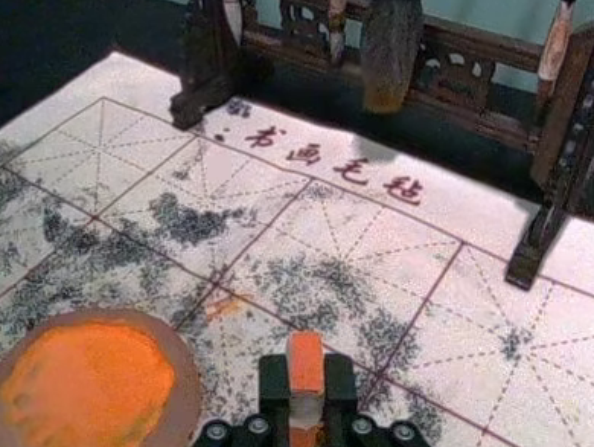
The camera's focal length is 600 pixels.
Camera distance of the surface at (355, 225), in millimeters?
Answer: 351
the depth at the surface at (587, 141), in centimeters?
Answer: 28
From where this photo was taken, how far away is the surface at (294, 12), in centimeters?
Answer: 36
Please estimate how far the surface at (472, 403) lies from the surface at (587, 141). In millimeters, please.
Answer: 132
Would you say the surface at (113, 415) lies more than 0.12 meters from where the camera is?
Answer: yes
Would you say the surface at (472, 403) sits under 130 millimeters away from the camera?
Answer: no
